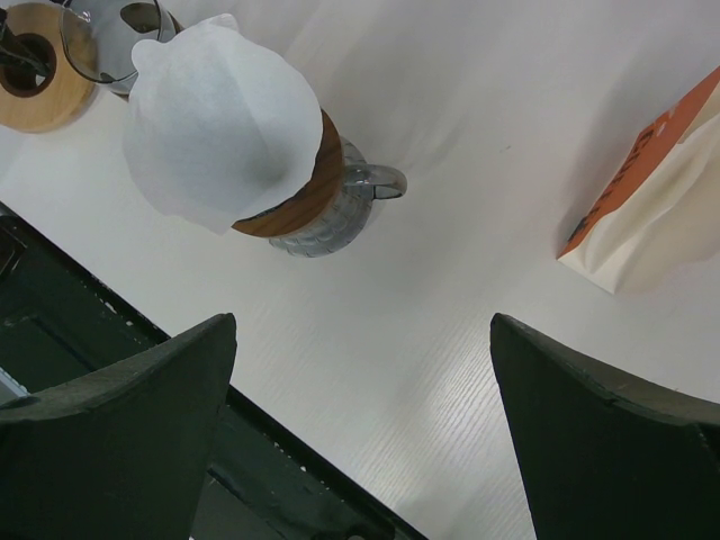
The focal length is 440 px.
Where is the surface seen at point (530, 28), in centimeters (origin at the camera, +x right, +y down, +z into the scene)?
(14.1, -20.9, 37.2)

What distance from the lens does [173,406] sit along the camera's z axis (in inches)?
4.01

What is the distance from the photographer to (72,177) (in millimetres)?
427

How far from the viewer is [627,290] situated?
0.359 meters

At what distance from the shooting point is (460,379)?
1.237ft

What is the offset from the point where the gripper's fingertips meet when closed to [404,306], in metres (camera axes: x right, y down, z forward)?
(0.035, 0.012, 0.234)

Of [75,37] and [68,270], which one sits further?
[68,270]

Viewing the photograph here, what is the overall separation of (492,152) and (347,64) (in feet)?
0.496

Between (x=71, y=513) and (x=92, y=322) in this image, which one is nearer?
(x=71, y=513)

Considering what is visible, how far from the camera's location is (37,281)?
42.8 cm

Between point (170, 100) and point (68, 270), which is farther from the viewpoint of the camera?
point (68, 270)

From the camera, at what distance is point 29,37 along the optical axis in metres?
0.383

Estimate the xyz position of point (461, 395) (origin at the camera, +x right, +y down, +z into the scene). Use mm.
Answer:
(83, 105, 377)

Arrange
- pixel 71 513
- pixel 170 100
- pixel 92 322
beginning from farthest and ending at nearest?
pixel 92 322 → pixel 170 100 → pixel 71 513

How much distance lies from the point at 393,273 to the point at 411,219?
0.162 ft

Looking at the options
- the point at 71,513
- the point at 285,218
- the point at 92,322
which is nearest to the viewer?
the point at 71,513

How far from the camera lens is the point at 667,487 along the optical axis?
0.063 m

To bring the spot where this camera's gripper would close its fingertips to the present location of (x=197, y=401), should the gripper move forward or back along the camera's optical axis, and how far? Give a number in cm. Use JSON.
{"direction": "back", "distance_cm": 3.3}

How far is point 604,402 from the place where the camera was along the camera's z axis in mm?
79

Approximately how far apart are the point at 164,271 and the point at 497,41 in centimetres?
36.4

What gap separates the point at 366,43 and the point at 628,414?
394 millimetres

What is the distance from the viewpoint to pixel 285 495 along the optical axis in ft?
1.289

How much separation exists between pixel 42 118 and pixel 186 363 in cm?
42.9

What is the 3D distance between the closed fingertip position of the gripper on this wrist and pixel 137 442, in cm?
7.9

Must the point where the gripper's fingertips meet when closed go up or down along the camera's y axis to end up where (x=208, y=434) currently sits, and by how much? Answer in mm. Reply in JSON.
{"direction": "down", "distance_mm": 29}

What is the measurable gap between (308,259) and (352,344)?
0.281 ft

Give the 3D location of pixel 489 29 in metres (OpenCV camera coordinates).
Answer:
(0.108, -0.210, 0.376)
